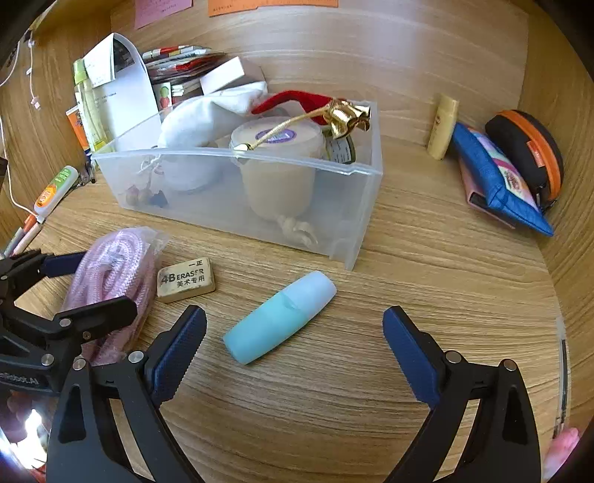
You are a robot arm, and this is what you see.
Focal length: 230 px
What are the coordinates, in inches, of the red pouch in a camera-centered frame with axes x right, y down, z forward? (0.6, -3.9, 5.4)
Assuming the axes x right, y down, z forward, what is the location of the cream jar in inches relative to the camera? (-0.3, -1.6, 4.4)
